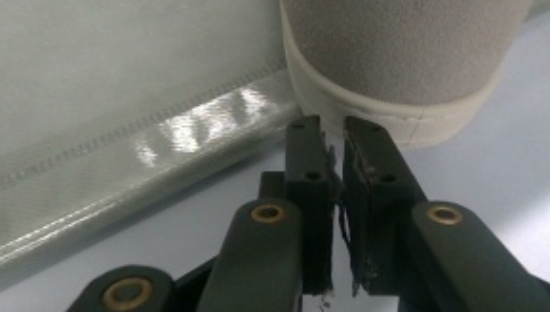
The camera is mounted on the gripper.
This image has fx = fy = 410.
### Guess how far the glossy silver mat seen at [77, 73] is from the lens. (in mm) Roughly is fine. Don't use digits.
One hundred thirty-eight millimetres

### What's the camera's distance to the surface at [490, 210]? (in mm) Roughly is fine. Don't use digits.
One hundred twenty-nine millimetres

### Distance of the surface at [491, 96] from camera < 400 millimetres? (Y/N)
Y

### What's the z-distance of the surface at [39, 286] from the camera? (in mm) Roughly is fine. Don't use digits.
One hundred fifteen millimetres

### How far from the camera would you say the surface at [149, 141] is? (in mm) Roughly is fine. Don't use digits.
One hundred twenty-nine millimetres

### Depth check: is the surface at [381, 191] in front of the surface at [545, 19] from the camera's point of view? (Y/N)
Y

### How far from the camera would you say the surface at [450, 37] is? (in mm) Roughly is fine. Don't use digits.
Ninety-four millimetres

